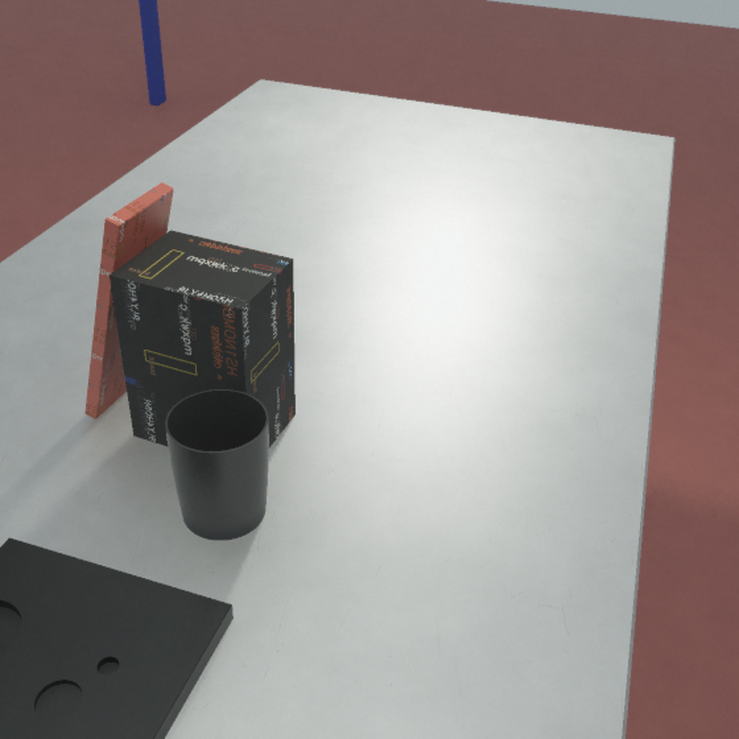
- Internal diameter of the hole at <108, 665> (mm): 10
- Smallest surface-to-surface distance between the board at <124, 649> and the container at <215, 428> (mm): 44
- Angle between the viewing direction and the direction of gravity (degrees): 55
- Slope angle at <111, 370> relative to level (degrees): 75
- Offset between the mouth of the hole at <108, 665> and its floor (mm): 4
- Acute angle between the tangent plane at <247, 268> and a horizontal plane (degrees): 0
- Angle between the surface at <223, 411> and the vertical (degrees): 1
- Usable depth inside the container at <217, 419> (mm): 64
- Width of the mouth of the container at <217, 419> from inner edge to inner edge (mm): 53
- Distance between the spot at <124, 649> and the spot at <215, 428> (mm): 137
